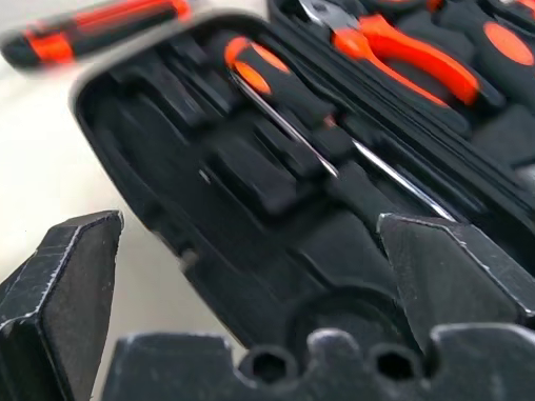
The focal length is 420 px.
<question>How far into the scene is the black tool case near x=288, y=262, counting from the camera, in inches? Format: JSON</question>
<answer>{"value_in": 7.8}</answer>
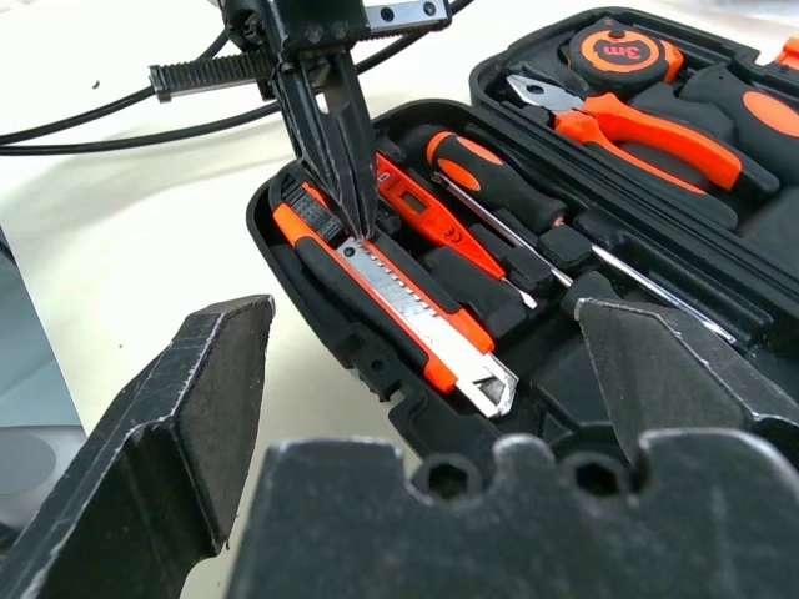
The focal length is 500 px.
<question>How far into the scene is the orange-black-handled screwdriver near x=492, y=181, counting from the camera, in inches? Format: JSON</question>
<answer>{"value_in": 9.5}</answer>
